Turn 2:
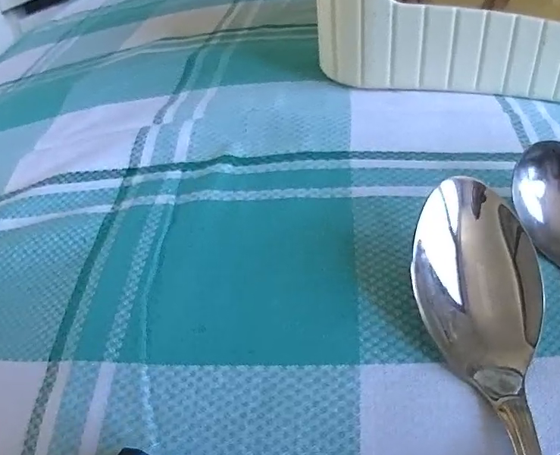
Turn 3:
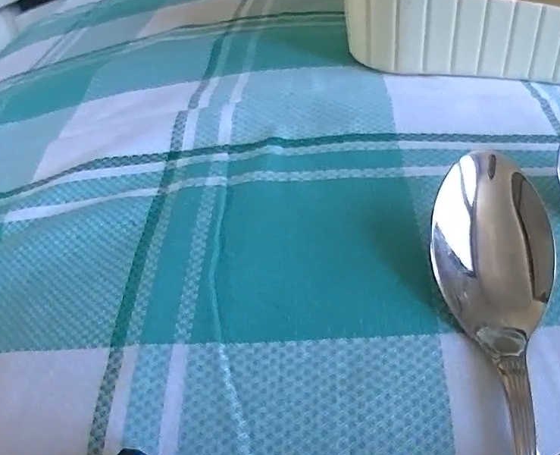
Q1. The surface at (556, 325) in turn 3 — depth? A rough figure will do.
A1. Roughly 0.12 meters

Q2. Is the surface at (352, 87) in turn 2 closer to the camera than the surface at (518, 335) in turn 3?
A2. No

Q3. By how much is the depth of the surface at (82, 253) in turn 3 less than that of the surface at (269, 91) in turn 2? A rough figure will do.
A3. 0.07 meters

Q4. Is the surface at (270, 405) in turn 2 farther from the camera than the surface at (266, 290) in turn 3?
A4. No

